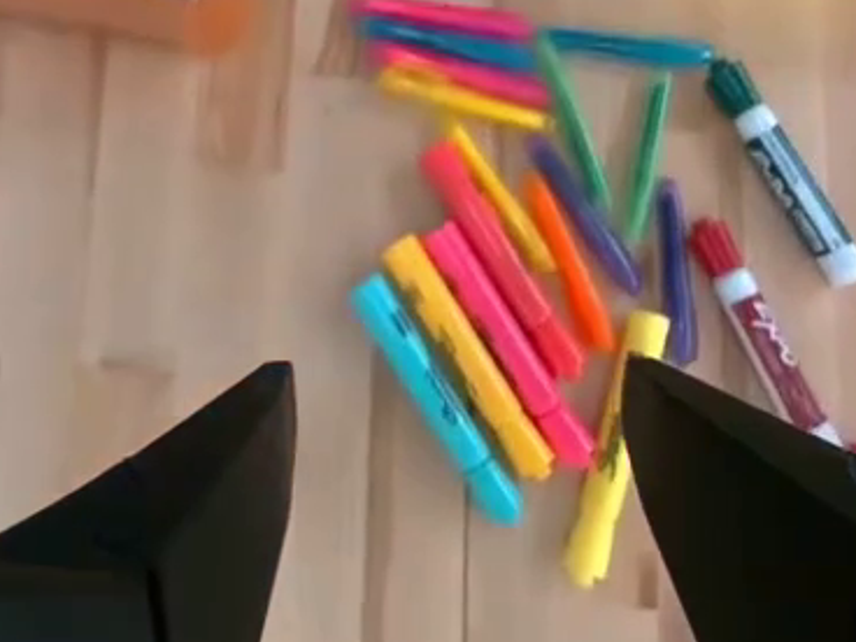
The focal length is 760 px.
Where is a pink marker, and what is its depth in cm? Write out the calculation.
Pixel: (445, 170)
Edges: (431, 146), (574, 378)
Apparent span = √((574 - 431)² + (378 - 146)²) = 273 px
Real span ≈ 12.1 cm
Distance from the camera = focal length × real span / apparent span = 760 × 12.1 / 273 = 33.7 cm
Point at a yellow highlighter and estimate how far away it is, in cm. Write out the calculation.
Pixel: (512, 215)
Edges: (448, 119), (550, 271)
Apparent span = √((550 - 448)² + (271 - 119)²) = 183 px
Real span ≈ 8.7 cm
Distance from the camera = focal length × real span / apparent span = 760 × 8.7 / 183 = 36.1 cm
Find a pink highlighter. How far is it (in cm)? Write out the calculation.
Pixel: (461, 268)
Edges: (437, 231), (586, 467)
Apparent span = √((586 - 437)² + (467 - 231)²) = 279 px
Real span ≈ 12.1 cm
Distance from the camera = focal length × real span / apparent span = 760 × 12.1 / 279 = 33.0 cm
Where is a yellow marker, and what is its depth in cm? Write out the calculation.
Pixel: (410, 266)
Edges: (396, 244), (543, 478)
Apparent span = √((543 - 396)² + (478 - 244)²) = 276 px
Real span ≈ 12.0 cm
Distance from the camera = focal length × real span / apparent span = 760 × 12.0 / 276 = 33.0 cm
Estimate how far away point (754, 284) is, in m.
0.344
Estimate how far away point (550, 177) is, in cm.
35.6
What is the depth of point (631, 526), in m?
0.337
